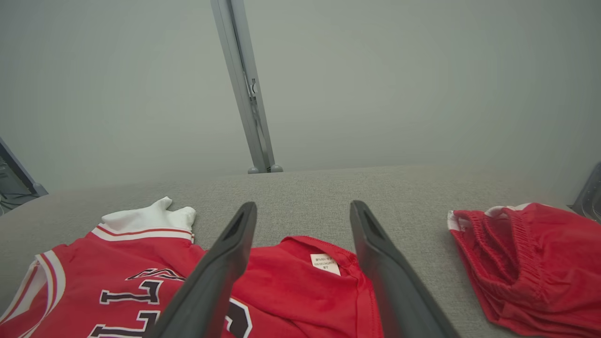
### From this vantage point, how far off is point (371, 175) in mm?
It's roughly 402 millimetres from the lens.

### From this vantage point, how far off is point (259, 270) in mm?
It's roughly 210 millimetres from the lens.

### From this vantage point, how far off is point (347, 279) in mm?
It's roughly 209 millimetres from the lens.

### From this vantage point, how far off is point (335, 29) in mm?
It's roughly 536 millimetres from the lens.

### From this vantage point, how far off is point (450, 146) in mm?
It's roughly 649 millimetres from the lens.

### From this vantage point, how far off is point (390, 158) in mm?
It's roughly 696 millimetres from the lens.

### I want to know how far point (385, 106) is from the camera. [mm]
Its depth is about 615 millimetres.

